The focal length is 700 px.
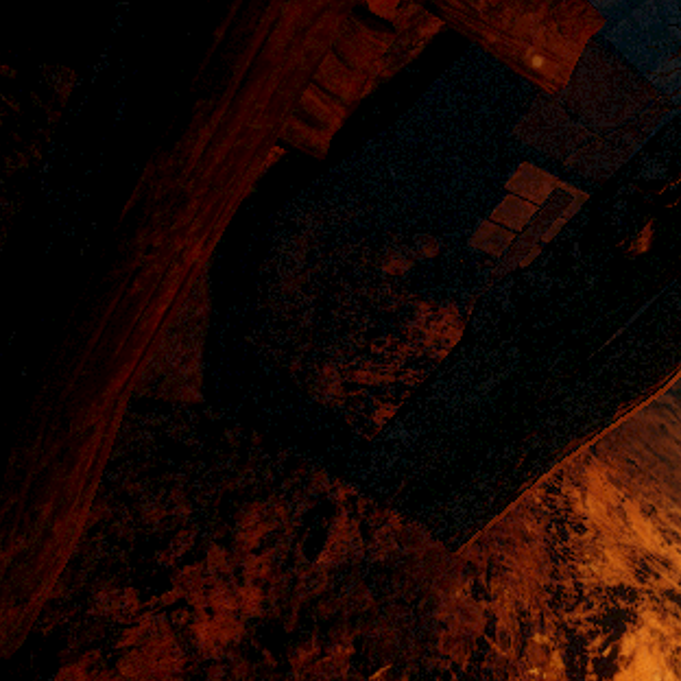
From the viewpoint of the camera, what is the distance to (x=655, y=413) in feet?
15.6

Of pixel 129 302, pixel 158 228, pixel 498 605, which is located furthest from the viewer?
pixel 498 605

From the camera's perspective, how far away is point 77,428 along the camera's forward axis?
47.5 inches

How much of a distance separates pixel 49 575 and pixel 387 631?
1.23 meters

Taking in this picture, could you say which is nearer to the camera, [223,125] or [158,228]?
[223,125]

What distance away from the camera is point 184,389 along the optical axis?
265cm

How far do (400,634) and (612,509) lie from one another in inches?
76.0

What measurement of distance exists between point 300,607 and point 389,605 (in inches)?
12.8

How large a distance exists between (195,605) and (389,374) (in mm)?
1606

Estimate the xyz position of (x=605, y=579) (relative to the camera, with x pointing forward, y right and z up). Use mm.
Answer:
(3097, 1277, -1159)

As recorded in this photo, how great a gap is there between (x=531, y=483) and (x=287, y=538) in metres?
0.87

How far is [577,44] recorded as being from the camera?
4.23 ft

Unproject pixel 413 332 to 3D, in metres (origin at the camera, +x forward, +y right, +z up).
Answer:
(3.65, 0.40, 0.02)

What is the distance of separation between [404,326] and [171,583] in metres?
1.92

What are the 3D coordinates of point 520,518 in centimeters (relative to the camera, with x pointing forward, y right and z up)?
(310, 85, -84)

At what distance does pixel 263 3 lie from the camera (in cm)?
78

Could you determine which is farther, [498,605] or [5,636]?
[498,605]

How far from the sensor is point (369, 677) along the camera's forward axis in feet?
7.08

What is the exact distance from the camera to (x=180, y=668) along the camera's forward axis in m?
1.88

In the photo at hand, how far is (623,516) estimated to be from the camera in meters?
3.71

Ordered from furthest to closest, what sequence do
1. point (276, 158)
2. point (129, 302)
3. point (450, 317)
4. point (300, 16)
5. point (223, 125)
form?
point (450, 317)
point (276, 158)
point (129, 302)
point (223, 125)
point (300, 16)

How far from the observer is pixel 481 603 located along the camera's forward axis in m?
2.51

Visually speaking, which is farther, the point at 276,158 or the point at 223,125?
the point at 276,158
